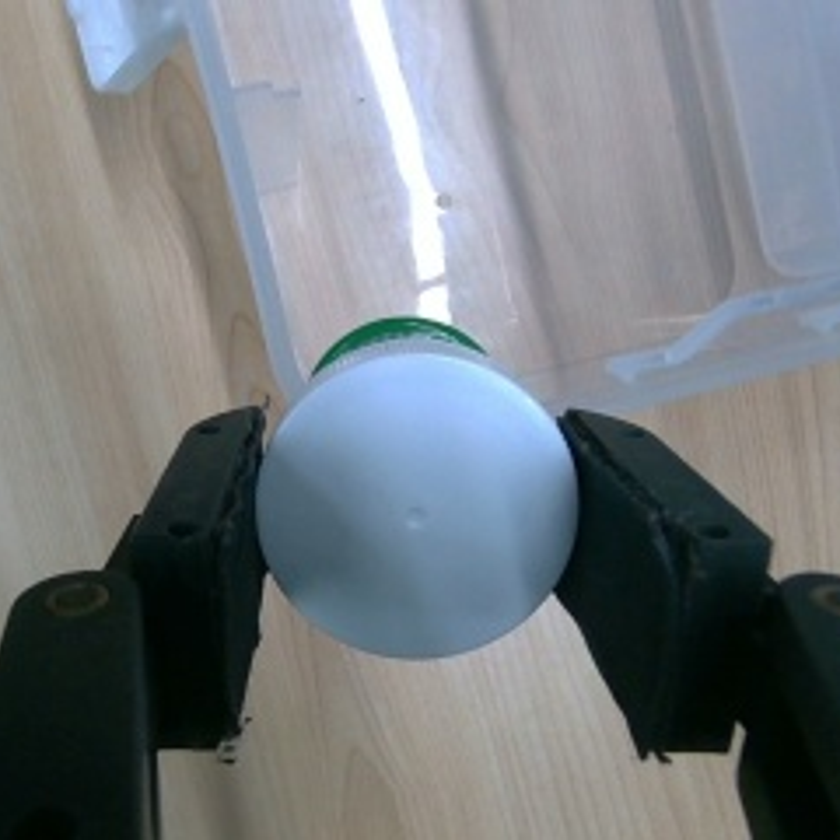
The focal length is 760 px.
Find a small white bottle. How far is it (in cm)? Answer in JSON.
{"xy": [418, 526], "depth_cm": 9.0}
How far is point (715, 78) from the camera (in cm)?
29.2
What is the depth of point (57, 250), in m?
0.280
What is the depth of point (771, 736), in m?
0.067
